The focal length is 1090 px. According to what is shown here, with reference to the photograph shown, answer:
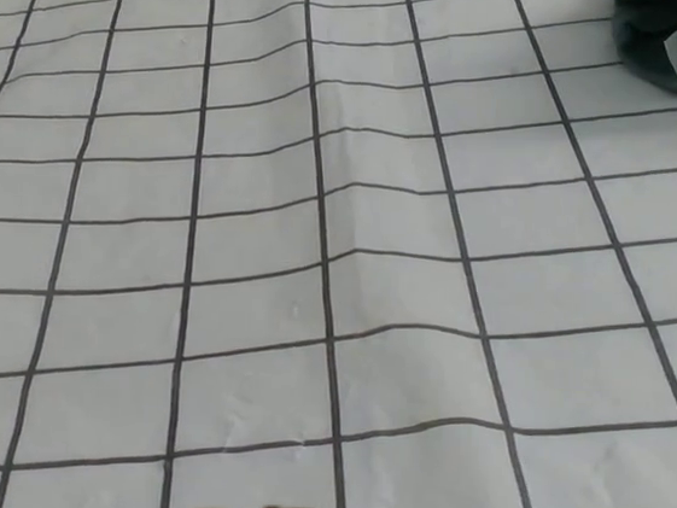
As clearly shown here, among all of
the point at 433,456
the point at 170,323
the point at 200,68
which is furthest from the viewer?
the point at 200,68

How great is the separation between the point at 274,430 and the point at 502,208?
0.130m

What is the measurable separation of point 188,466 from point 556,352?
115 millimetres

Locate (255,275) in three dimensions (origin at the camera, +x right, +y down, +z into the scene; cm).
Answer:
(-2.9, 0.7, 37.3)

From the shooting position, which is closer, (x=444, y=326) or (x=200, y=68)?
(x=444, y=326)

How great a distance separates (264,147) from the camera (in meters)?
0.439

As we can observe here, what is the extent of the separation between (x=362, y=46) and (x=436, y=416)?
237mm

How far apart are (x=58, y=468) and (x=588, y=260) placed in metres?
0.183

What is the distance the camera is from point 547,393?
0.319 m

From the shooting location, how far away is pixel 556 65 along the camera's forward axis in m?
0.474

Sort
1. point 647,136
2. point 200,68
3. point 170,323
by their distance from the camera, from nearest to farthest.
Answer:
point 170,323
point 647,136
point 200,68

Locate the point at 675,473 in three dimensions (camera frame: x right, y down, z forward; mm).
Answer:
(88, 58, 294)

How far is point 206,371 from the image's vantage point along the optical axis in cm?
33.6

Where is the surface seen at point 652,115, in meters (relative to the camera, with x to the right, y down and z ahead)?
(0.119, -0.053, 0.436)

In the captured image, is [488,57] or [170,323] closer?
[170,323]

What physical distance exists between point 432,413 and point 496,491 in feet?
0.105

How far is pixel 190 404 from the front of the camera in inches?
12.79

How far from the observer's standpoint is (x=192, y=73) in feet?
1.628

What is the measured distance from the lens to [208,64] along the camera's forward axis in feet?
1.652

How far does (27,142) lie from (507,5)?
0.752ft

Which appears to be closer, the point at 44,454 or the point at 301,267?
the point at 44,454

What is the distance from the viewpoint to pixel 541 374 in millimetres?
326

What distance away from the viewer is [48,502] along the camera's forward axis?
11.72 inches
